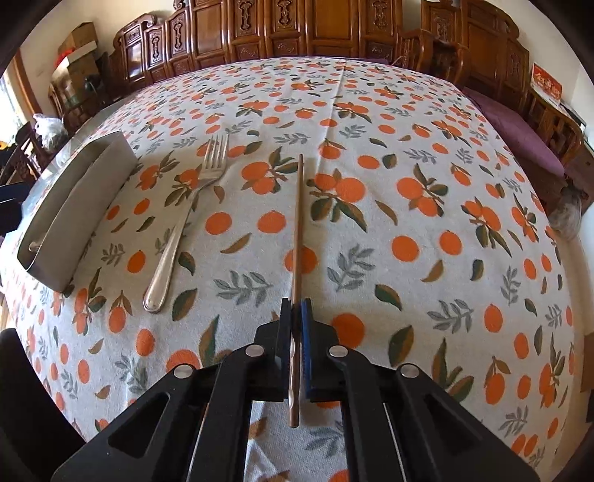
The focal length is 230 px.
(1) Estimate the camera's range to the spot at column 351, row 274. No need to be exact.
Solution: About 139 mm
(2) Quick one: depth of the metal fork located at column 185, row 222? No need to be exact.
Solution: About 172 mm
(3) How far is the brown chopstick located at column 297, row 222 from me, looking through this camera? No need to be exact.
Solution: About 159 mm
